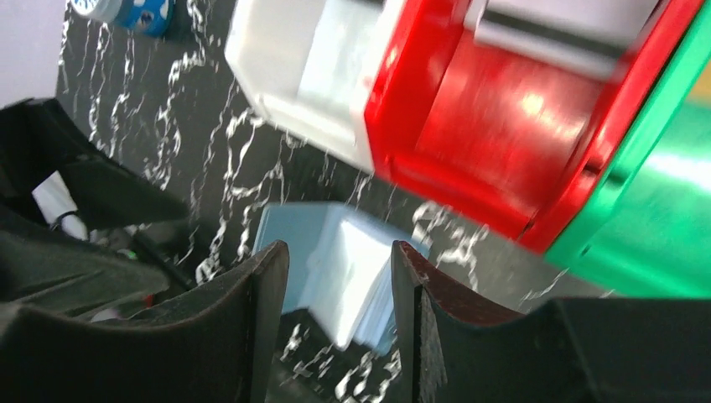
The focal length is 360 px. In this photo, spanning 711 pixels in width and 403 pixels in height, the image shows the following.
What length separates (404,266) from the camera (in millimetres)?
110

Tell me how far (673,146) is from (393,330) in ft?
0.730

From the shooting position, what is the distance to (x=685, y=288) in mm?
173

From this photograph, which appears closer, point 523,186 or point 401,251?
point 401,251

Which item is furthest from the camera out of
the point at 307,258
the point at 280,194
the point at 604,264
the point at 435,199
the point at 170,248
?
the point at 170,248

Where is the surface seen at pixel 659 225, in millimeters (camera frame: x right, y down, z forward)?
(177, 12, 210)

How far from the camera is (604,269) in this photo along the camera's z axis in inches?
7.50

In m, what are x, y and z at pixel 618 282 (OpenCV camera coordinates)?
(0.140, 0.041, 0.191)

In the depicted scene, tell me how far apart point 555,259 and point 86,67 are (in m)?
0.591

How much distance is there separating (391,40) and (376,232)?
146mm

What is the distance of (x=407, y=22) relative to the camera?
193 mm

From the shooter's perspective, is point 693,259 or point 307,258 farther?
point 307,258

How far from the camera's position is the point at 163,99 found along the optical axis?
41.2 centimetres

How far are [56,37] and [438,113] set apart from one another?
0.571m

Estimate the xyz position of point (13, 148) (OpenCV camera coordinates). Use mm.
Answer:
(-207, -34, 217)

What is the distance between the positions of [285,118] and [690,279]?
0.265 m

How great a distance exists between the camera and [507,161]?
24.6 cm

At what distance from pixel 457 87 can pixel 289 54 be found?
13.6 cm

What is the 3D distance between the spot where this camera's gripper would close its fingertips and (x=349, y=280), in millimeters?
160

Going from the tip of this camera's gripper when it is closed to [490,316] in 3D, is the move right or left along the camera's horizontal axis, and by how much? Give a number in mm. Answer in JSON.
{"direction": "right", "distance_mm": 33}

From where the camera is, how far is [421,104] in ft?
0.807

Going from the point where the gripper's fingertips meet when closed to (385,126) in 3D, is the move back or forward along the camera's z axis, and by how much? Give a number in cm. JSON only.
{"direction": "forward", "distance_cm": 6.8}

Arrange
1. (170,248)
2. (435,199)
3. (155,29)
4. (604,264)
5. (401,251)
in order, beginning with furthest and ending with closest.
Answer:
(170,248) → (155,29) → (435,199) → (604,264) → (401,251)

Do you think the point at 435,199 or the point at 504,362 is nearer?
the point at 504,362

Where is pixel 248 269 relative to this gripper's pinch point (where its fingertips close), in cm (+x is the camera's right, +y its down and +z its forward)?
(-2.4, 0.1, -4.2)

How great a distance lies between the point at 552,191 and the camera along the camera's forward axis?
0.201m

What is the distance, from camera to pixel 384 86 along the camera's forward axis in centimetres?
20.0
